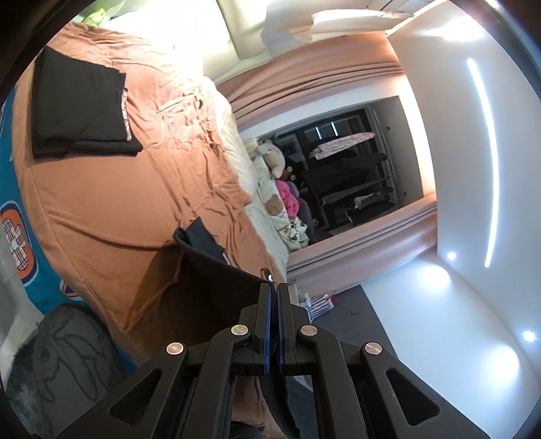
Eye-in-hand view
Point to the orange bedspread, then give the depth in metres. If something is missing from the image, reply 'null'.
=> (111, 202), 0.317 m
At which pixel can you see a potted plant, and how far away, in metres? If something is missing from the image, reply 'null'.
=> null
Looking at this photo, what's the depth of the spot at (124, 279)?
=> Approx. 0.294 m.
